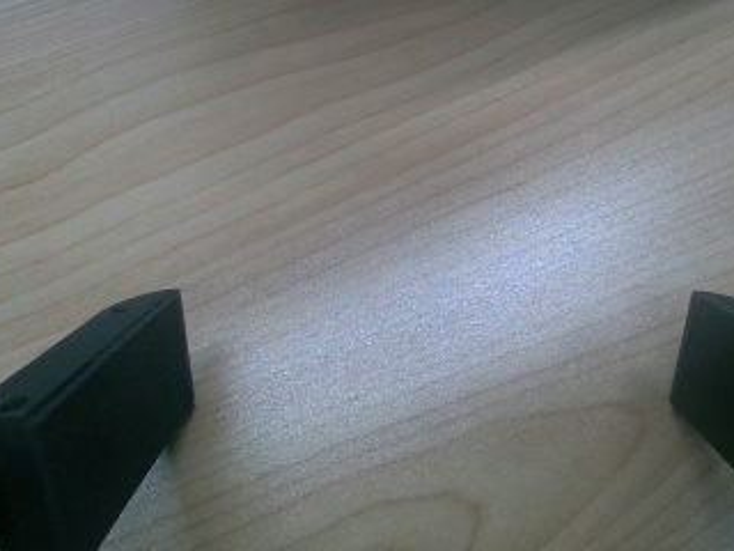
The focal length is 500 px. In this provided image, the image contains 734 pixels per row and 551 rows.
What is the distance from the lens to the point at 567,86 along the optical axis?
165 mm

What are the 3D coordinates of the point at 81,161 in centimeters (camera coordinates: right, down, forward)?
(-8.9, -3.5, 15.8)

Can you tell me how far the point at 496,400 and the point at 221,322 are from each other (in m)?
0.072

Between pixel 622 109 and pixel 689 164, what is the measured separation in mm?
28

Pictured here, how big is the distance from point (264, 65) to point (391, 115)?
5.0cm

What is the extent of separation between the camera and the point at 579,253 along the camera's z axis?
13.5cm

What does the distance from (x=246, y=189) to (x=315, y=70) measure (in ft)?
0.178

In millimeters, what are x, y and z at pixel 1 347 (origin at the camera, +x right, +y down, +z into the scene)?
(-93, 18, 130)

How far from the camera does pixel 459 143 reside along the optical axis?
15.5 centimetres

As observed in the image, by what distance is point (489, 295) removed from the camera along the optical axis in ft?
0.428

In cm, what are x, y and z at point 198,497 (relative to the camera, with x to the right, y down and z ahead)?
(-3.5, 4.6, 10.4)

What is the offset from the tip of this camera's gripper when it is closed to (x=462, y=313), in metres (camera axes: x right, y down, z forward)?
(0.010, 0.002, 0.015)

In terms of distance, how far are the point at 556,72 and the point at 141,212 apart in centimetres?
14.2

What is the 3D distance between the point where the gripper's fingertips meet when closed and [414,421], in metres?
0.027

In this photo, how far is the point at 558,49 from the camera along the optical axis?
0.174 meters

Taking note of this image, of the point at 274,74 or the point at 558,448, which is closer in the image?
the point at 558,448

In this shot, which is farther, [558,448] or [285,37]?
[285,37]

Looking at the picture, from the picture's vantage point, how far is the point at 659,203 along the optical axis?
0.142 metres

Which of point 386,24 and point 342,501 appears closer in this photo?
point 342,501

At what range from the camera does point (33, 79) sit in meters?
0.177

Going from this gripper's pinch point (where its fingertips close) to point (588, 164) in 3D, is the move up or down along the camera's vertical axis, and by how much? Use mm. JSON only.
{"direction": "up", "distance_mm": 42}

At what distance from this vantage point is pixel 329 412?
0.118 m

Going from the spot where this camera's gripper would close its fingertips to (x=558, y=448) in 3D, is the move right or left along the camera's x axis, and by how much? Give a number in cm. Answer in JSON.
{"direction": "right", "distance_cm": 2.9}

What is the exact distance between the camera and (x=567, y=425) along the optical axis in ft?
0.373

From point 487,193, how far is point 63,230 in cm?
12.3
